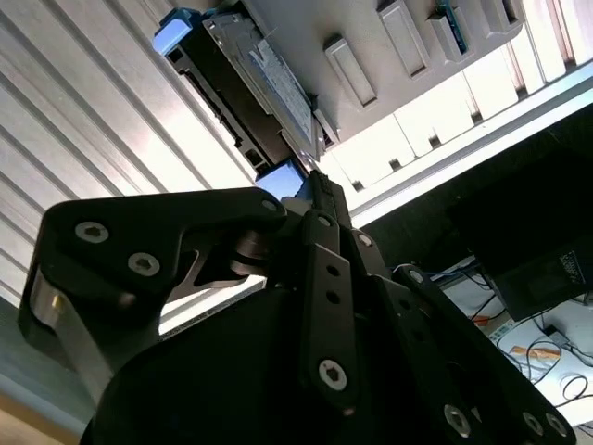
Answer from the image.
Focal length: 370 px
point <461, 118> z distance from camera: 0.316m
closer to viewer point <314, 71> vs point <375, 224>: point <314, 71>
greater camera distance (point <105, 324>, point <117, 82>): point <117, 82>
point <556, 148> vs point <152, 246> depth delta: 1.048m
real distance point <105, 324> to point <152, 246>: 0.019m
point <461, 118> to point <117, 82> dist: 0.293m
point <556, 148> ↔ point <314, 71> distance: 1.165m
